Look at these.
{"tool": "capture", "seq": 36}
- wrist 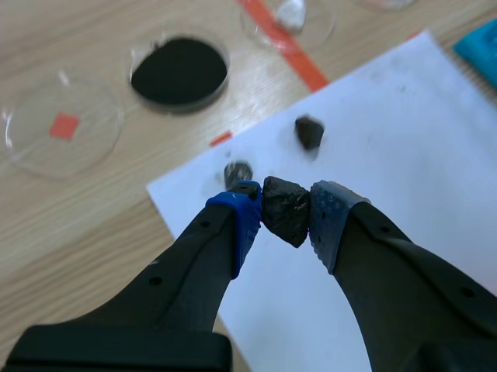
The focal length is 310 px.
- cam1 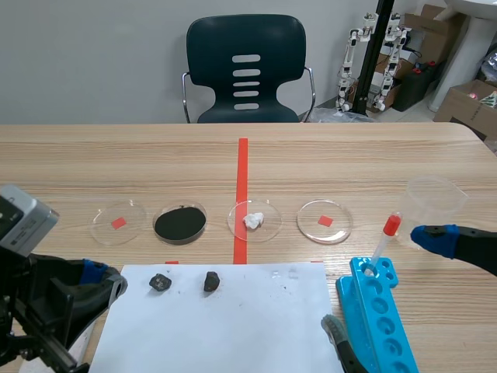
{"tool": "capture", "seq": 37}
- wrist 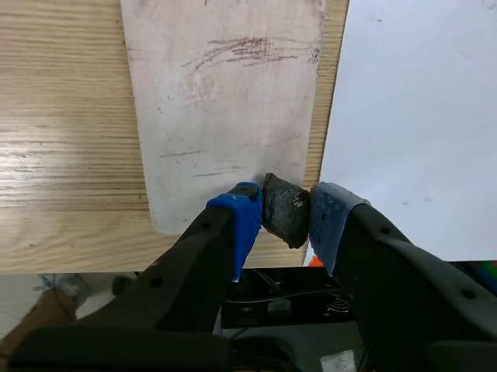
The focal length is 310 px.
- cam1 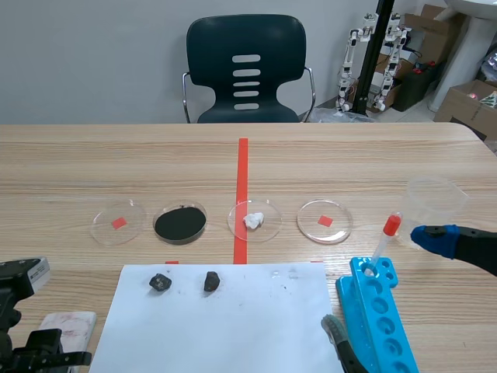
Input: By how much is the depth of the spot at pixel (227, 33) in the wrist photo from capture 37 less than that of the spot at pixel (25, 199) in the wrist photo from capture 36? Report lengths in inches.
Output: 5.0 inches
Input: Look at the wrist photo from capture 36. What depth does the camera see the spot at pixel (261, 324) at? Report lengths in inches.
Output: About 8.0 inches
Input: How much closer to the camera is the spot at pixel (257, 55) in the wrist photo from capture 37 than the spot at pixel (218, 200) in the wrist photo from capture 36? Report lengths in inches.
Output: 0.9 inches
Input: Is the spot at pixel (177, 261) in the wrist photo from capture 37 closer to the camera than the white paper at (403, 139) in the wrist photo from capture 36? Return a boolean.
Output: True
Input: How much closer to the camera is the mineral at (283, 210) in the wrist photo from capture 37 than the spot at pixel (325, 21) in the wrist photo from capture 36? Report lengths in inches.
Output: 5.9 inches
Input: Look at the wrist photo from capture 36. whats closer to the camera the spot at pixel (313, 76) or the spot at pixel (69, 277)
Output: The spot at pixel (69, 277)
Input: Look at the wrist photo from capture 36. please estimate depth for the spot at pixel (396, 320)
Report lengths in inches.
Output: About 3.5 inches
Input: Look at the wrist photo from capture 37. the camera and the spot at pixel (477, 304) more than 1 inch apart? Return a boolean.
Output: True
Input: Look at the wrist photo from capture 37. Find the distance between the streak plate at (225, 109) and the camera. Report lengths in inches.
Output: About 4.2 inches
